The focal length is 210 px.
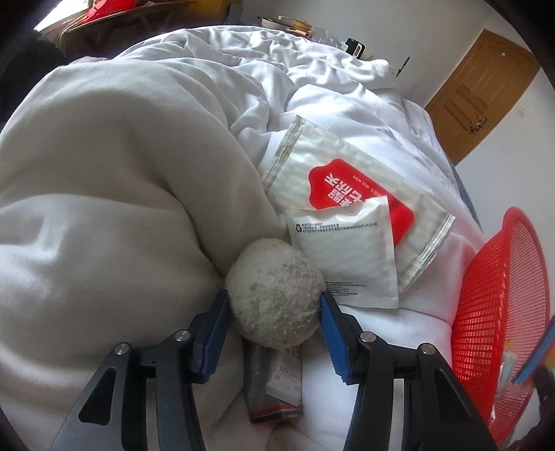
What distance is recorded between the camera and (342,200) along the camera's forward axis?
135 mm

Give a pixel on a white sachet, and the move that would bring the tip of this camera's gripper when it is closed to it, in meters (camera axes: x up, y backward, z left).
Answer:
(347, 257), offset (0.023, -0.001, -0.048)

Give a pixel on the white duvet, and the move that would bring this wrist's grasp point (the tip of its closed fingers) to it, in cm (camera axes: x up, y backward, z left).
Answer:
(104, 193), offset (5.8, 5.0, 8.5)

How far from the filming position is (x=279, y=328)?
0.102 m

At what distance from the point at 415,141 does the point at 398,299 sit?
0.472m

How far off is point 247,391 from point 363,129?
34.0 centimetres

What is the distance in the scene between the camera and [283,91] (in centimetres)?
36.2

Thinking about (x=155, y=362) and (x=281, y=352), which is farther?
(x=281, y=352)

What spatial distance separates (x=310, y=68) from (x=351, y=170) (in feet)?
1.616

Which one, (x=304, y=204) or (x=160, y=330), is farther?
(x=304, y=204)

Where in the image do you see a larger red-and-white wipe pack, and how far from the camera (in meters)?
(358,193), 0.130 meters

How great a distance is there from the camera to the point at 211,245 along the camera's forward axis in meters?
0.133

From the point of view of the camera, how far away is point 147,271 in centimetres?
8.8

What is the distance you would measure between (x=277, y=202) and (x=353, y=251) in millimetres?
68

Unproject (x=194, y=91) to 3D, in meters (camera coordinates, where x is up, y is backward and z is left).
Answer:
(0.111, -0.124, 0.060)

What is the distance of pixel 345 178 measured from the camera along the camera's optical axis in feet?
0.435

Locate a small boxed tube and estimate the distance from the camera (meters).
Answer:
(278, 385), 0.110 meters

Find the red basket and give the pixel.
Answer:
(496,313)

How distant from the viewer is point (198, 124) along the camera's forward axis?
0.105 metres

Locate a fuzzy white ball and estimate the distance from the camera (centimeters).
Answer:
[273,293], 10.4 centimeters

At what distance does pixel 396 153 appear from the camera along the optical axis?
0.224 metres

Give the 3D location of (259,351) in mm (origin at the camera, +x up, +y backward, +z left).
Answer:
(-75, -128, 10)

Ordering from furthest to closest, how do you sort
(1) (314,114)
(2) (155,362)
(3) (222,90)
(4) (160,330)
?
(1) (314,114)
(3) (222,90)
(4) (160,330)
(2) (155,362)
